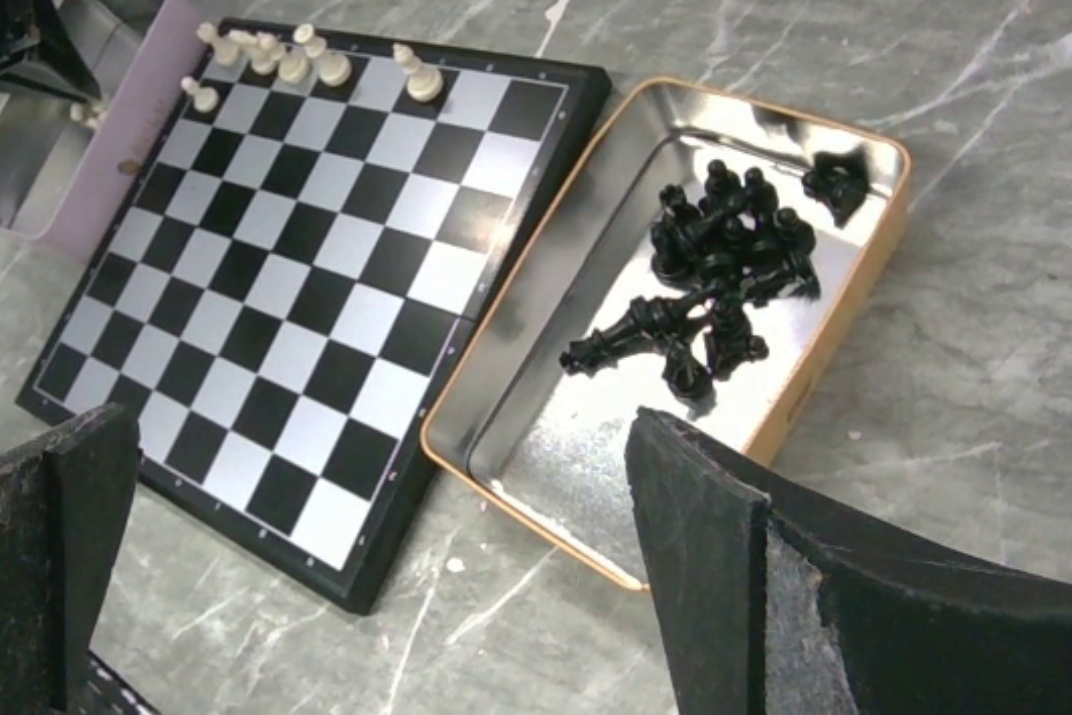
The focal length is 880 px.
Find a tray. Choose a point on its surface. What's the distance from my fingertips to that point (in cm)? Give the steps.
Where the fingertips would meet: pixel (379, 431), depth ≈ 14.9 cm
Tray: pixel (525, 431), depth ≈ 39.6 cm
Ahead = object depth - fingertip depth = 39.6 - 14.9 = 24.7 cm
Right of the fingertips ≈ 5.6 cm
Down from the fingertips ≈ 3.1 cm
Straight-line distance = sqrt(ahead^2 + right^2 + down^2) = sqrt(24.7^2 + 5.6^2 + 3.1^2) = 25.5 cm
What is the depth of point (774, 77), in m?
0.402
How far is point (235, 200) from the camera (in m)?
0.511
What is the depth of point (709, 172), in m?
0.385
